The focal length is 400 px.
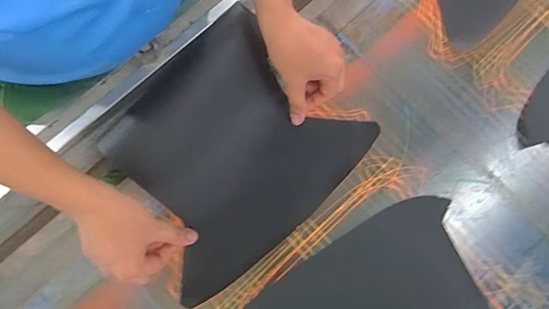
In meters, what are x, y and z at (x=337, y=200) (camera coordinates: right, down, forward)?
(0.077, 0.056, 0.496)

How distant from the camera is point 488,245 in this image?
48.3cm

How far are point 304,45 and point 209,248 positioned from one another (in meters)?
0.263

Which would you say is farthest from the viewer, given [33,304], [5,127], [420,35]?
[420,35]

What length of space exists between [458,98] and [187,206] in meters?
0.370

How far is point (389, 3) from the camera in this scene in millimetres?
552

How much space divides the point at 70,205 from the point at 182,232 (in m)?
0.128

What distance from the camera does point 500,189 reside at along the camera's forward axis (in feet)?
1.627

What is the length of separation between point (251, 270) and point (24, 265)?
10.98 inches

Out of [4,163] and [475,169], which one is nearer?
[4,163]

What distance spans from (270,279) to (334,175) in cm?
14.6

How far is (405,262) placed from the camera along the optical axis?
489 millimetres

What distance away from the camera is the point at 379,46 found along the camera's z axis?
53.9cm

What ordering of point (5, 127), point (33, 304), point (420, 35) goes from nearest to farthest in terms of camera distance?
point (5, 127)
point (33, 304)
point (420, 35)

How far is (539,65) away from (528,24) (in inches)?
2.29

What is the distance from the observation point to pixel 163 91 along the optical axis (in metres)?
0.501

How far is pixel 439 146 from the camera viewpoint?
509mm

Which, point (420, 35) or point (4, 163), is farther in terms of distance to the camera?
point (420, 35)

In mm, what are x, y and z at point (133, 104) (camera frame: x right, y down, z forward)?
(-175, -62, 495)

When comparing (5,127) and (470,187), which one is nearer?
(5,127)

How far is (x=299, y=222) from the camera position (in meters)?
0.493

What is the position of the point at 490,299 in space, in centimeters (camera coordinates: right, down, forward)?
(24.5, 16.4, 46.8)

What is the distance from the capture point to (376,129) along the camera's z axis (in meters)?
0.511
